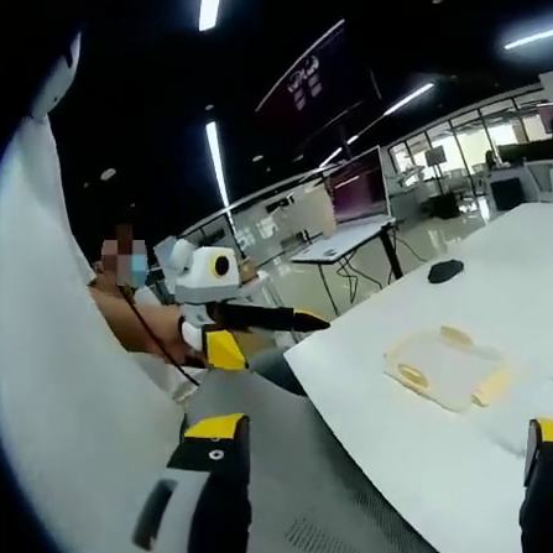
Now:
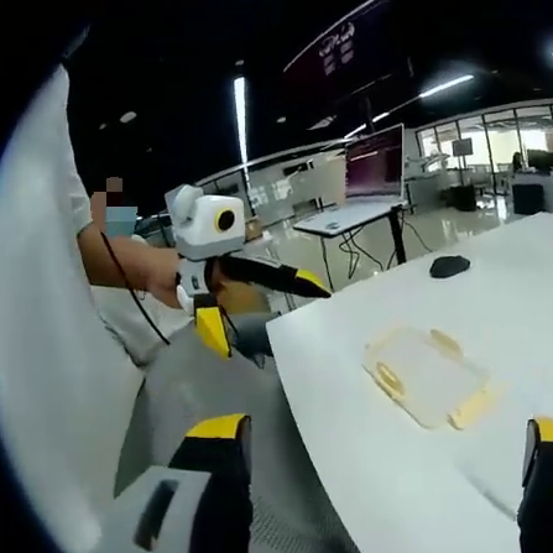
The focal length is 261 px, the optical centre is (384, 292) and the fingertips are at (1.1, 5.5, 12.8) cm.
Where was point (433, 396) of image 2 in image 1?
[455, 383]
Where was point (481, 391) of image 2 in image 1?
[497, 371]
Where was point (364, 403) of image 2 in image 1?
[392, 403]
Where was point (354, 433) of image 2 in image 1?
[390, 431]
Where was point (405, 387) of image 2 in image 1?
[428, 380]
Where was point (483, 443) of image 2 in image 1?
[507, 413]
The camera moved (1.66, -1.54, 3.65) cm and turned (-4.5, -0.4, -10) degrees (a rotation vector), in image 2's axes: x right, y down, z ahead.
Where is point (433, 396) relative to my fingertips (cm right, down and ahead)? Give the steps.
Same point in image 1: (455, 383)
Lens distortion: small
Without the rotation = (455, 383) rotated by (4.5, 0.4, 10) degrees = (440, 372)
Parallax in y = 372 − 396 = -24 px
Pixels from centre = 372 − 292 = 80 px
Depth = (focal length × move down − pixels from centre × move ahead) ÷ parallax = (261 × (-1.54) − 80 × 3.65) ÷ (-24) = (-401.94 − 292) ÷ (-24) = -693.94 ÷ (-24) = 28.9 cm
Right of the camera ≈ 5.9 cm
Down from the camera ≈ 12.4 cm
Offset = (right, down, depth) − fingertips = (5.9, 12.4, 28.9) − (1.1, 5.5, 12.8) = (4.8, 6.9, 16.1) cm
Between the fingers? no
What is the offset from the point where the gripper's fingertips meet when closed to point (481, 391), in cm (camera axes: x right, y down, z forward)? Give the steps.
Same point in image 1: (497, 371)
Lens distortion: large, but it has little effect on this depth
Without the rotation = (497, 371) rotated by (4.5, 0.4, 10) degrees = (483, 367)
Parallax in y = 367 − 391 = -24 px
Pixels from centre = 367 − 292 = 75 px
Depth = (focal length × move down − pixels from centre × move ahead) ÷ parallax = (261 × (-1.54) − 75 × 3.65) ÷ (-24) = (-401.94 − 273.75) ÷ (-24) = -675.69 ÷ (-24) = 28.2 cm
Right of the camera ≈ 11.7 cm
Down from the camera ≈ 11.9 cm
Offset = (right, down, depth) − fingertips = (11.7, 11.9, 28.2) − (1.1, 5.5, 12.8) = (10.6, 6.4, 15.4) cm
Between the fingers? no
